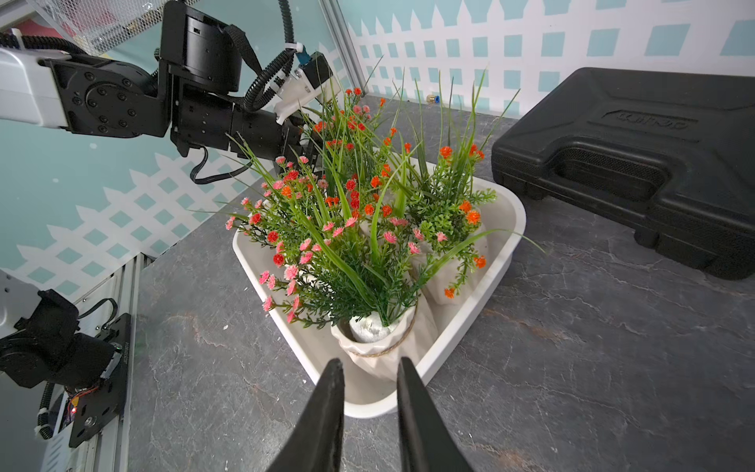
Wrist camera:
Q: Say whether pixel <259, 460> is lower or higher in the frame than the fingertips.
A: lower
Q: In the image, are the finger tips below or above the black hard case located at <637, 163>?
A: below
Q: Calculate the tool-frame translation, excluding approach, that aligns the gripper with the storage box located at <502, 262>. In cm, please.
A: right 10.9 and down 3.5
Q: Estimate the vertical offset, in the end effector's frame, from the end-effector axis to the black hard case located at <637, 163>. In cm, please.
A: up 3.0
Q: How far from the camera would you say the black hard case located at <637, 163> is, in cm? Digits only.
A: 24.8
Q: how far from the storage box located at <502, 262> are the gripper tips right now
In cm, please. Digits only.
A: 17.1
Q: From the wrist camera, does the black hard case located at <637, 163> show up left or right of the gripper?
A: right
